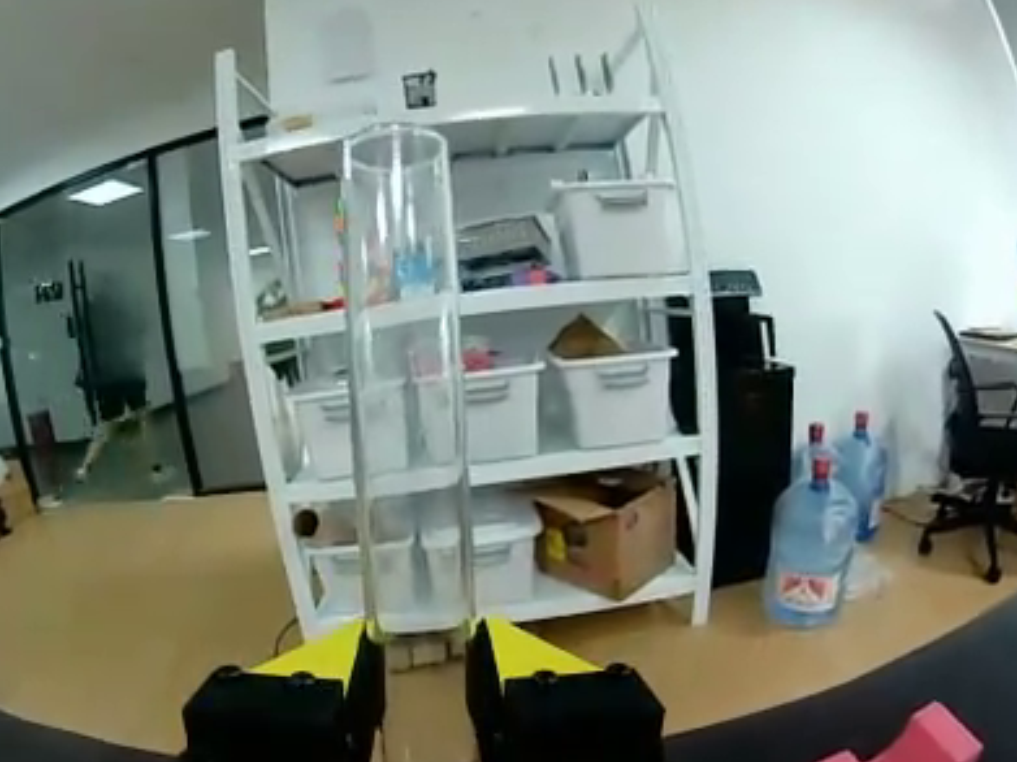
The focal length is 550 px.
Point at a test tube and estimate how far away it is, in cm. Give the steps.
Pixel: (394, 183)
Edge pixels: (359, 533), (468, 528)
Apparent size = sqrt((468 - 359)^2 + (533 - 528)^2) = 109 px
Actual size: about 2.1 cm
Depth = focal length * actual size / apparent size = 550 * 2.1 / 109 = 10.6 cm
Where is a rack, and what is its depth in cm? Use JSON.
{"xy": [313, 149], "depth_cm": 129.5}
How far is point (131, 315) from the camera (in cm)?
309.2
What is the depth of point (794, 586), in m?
1.277
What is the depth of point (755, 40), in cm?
145.4
